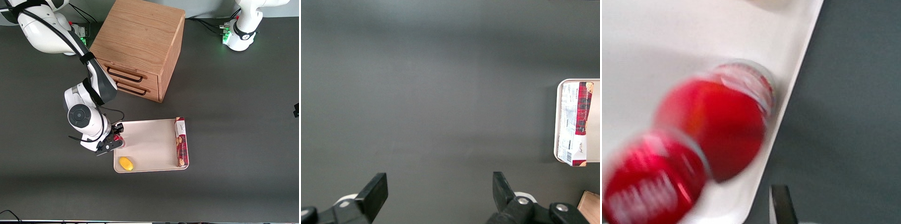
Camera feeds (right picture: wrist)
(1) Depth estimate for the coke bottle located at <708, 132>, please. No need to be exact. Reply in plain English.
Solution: From the viewpoint of this photo, the coke bottle located at <708, 132> is 13 cm away.
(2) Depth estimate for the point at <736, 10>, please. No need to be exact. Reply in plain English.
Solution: From the viewpoint of this photo, the point at <736, 10> is 27 cm away.
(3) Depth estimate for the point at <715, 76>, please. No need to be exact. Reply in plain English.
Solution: From the viewpoint of this photo, the point at <715, 76> is 19 cm away.
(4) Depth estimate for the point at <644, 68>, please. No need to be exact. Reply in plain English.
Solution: From the viewpoint of this photo, the point at <644, 68> is 29 cm away.
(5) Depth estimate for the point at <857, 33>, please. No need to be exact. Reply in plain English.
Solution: From the viewpoint of this photo, the point at <857, 33> is 28 cm away.
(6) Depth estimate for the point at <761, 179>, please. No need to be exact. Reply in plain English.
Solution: From the viewpoint of this photo, the point at <761, 179> is 31 cm away.
